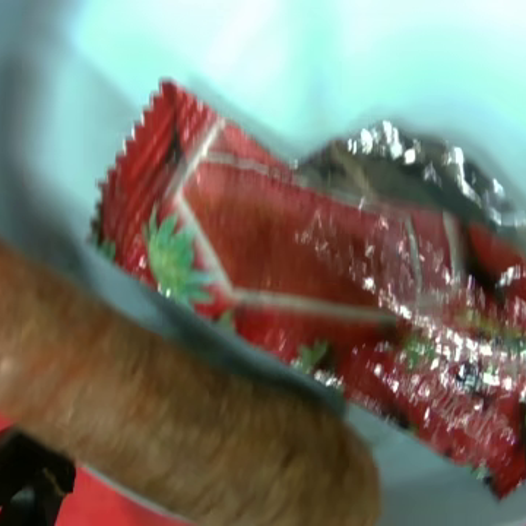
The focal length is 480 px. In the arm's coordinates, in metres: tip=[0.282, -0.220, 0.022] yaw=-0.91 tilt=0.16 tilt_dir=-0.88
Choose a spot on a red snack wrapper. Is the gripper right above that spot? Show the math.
Red snack wrapper: pixel (382, 291)
Going straight down, the gripper lands at: (298, 432)
Gap right in the image ≈ 0.021 m
Gap up in the image ≈ 0.022 m
Image right, in the arm's axes = (cos(yaw), sin(yaw)) = (cos(-0.91), sin(-0.91)) = (0.614, -0.790)
Image up, in the arm's axes = (-sin(yaw), cos(yaw)) = (0.790, 0.614)
Move = gap right × image right + gap up × image up = 0.021 × (0.614, -0.790) + 0.022 × (0.790, 0.614) = (0.030, -0.003) m
Goal = tip + move = (0.282, -0.220) + (0.030, -0.003) = (0.312, -0.223) m
Length of the move = √(0.030² + (-0.003)²) = 0.030 m
Lined up (within 0.02 m)? 0.030 ≥ 0.02, so no
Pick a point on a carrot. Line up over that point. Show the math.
Carrot: pixel (225, 447)
Going straight down, the gripper lands at: (298, 432)
Gap right in the image ≈ -0.014 m
Gap up in the image ≈ 0.005 m (measured parallel to the ground, though from here the point appears below the landing spot)
Image right, in the arm's axes = (cos(yaw), sin(yaw)) = (cos(-0.91), sin(-0.91)) = (0.614, -0.790)
Image up, in the arm's axes = (-sin(yaw), cos(yaw)) = (0.790, 0.614)
Move = gap right × image right + gap up × image up = -0.014 × (0.614, -0.790) + 0.005 × (0.790, 0.614) = (-0.005, 0.014) m
Goal = tip + move = (0.282, -0.220) + (-0.005, 0.014) = (0.277, -0.206) m
Length of the move = √((-0.005)² + 0.014²) = 0.015 m
Already lined up (within 0.02 m)? 0.015 < 0.02, so yes
